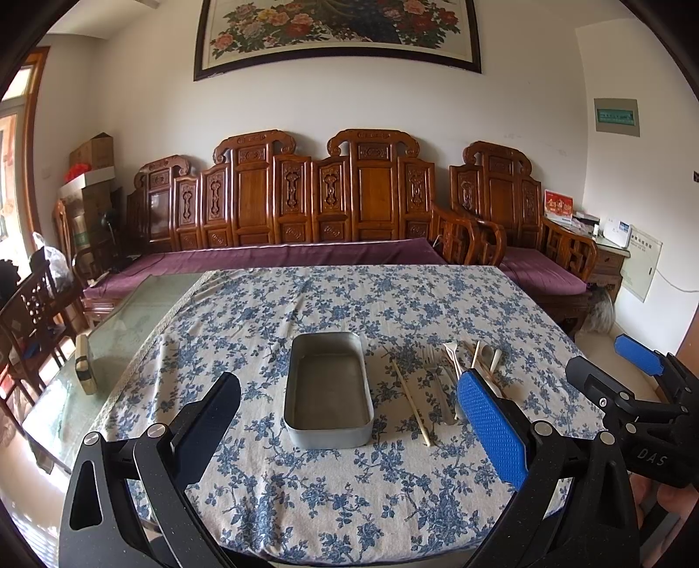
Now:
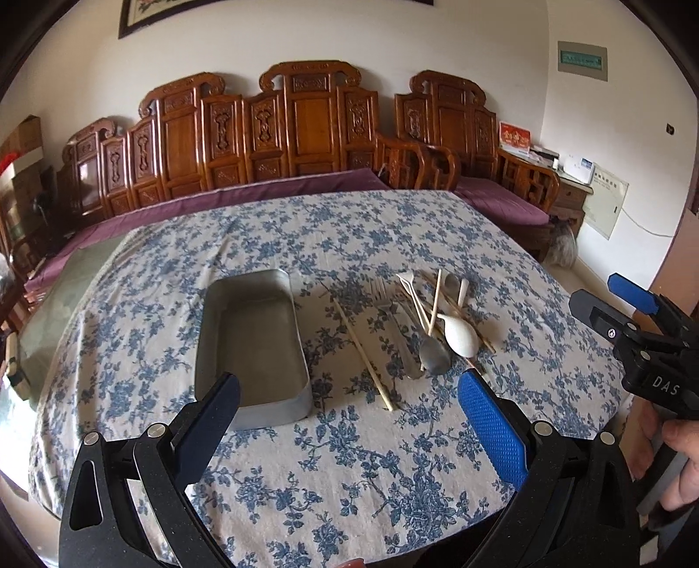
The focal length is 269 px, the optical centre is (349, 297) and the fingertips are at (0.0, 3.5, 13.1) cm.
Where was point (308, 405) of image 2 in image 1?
[368, 436]
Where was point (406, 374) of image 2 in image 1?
[444, 421]
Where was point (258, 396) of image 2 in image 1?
[328, 427]
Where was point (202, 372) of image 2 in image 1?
[286, 405]
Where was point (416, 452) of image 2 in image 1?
[443, 477]
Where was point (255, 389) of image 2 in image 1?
[326, 422]
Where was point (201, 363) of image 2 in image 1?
[286, 399]
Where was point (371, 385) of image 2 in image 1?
[416, 427]
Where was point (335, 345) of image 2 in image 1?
[391, 395]
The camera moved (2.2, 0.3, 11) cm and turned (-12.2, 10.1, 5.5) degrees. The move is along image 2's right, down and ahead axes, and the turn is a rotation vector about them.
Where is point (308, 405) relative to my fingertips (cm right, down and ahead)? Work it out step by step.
Same point in image 1: (368, 436)
Lens distortion: too large to triangulate
Depth by eye ≈ 26.2 cm
Right of the camera ≈ -4.2 cm
Down from the camera ≈ 11.2 cm
Offset = (right, down, depth) - fingertips = (-4.2, 11.2, 26.2) - (0.0, 3.5, 13.1) = (-4.2, 7.7, 13.1) cm
Between the fingers? no
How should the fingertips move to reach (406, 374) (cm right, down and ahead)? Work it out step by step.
Same point in image 1: (444, 421)
Lens distortion: too large to triangulate
Depth by eye ≈ 31.3 cm
Right of the camera ≈ 7.0 cm
Down from the camera ≈ 9.3 cm
Offset = (right, down, depth) - fingertips = (7.0, 9.3, 31.3) - (0.0, 3.5, 13.1) = (7.0, 5.8, 18.2) cm
Between the fingers? no
